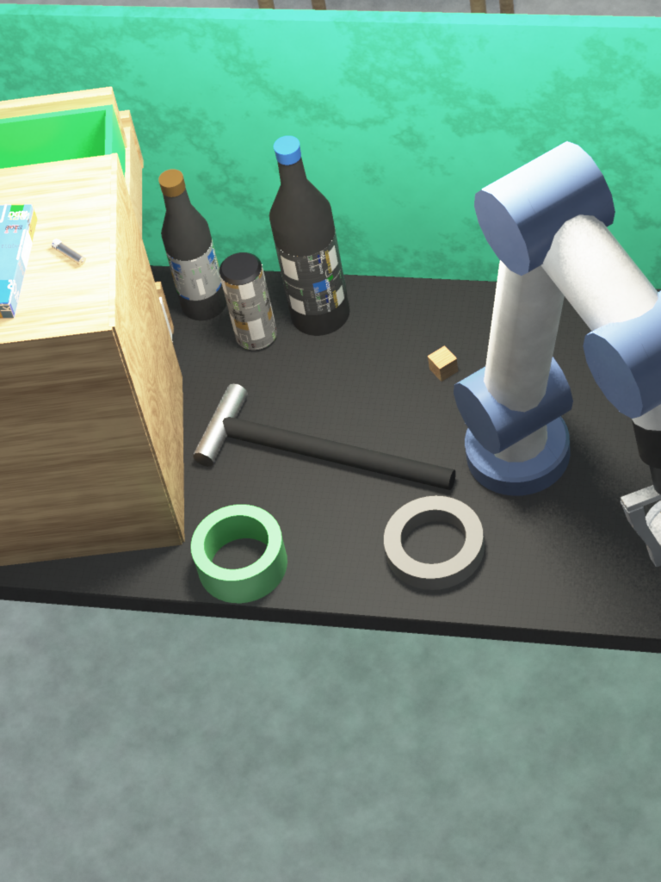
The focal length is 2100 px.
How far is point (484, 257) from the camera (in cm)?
297.7
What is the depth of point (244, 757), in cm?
327.4
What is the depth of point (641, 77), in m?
2.65
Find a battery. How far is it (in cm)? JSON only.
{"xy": [68, 251], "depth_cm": 223.2}
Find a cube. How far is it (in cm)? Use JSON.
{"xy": [442, 363], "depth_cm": 256.8}
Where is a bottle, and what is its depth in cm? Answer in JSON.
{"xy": [190, 251], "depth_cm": 259.1}
